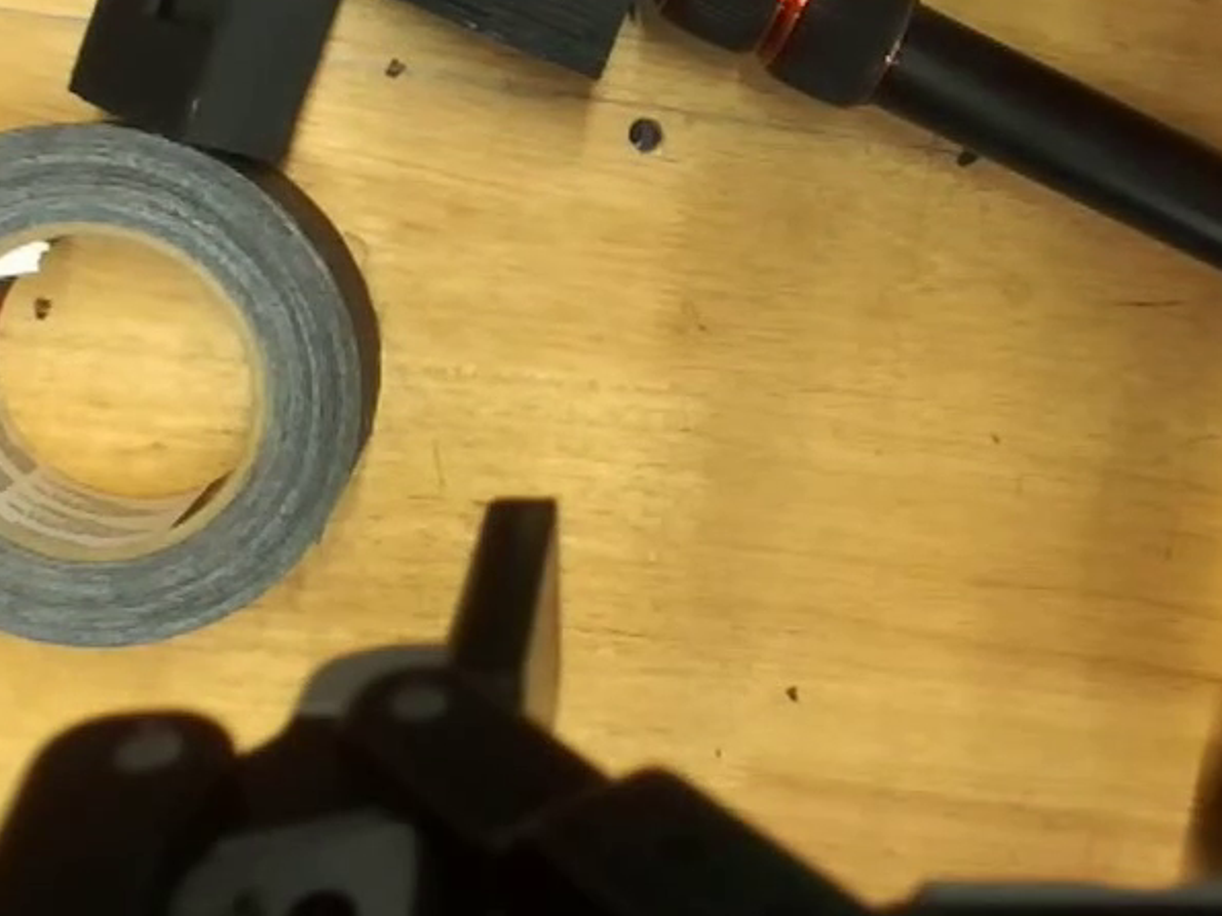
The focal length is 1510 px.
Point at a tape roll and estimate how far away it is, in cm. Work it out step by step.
Pixel: (79, 565)
Edge pixels: (14, 633), (162, 140)
Size in the image = √((162 − 14)² + (633 − 140)²) = 515 px
True size ≈ 12.5 cm
Distance = focal length × true size / size in the image = 1510 × 12.5 / 515 = 36.7 cm
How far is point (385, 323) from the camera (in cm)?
41.1
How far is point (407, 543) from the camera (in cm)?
42.2
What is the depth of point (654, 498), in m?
0.427
